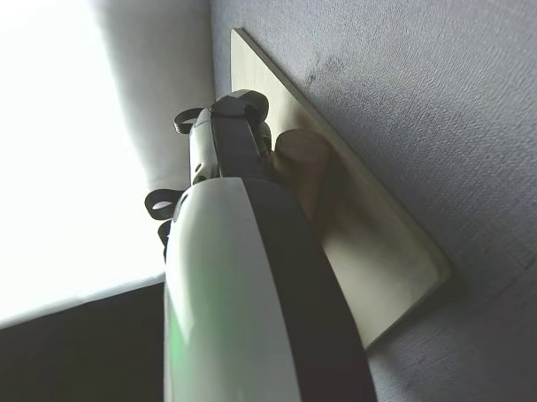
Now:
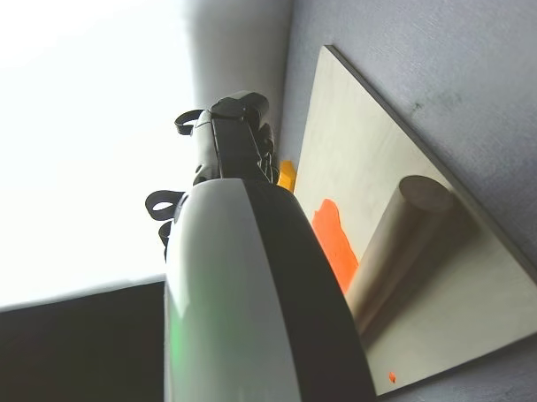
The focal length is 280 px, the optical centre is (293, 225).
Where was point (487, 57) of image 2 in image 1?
[354, 16]
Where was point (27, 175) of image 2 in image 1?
out of view
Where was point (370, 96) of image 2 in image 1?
[273, 74]
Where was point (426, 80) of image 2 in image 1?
[314, 50]
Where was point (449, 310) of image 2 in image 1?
[362, 283]
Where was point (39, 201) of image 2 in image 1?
out of view
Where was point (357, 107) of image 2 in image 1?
[266, 87]
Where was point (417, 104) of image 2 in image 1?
[311, 76]
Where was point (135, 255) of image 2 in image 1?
[84, 267]
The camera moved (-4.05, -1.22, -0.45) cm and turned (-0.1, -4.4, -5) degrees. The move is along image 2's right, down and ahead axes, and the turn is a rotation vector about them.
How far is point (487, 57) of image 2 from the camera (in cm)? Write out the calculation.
Match in image 1: (354, 16)
Lens distortion: too large to triangulate
Depth by eye: about 11.1 cm
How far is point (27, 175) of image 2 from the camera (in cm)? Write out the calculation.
Match in image 1: out of view, so can't triangulate
Depth by eye: about 32.4 cm
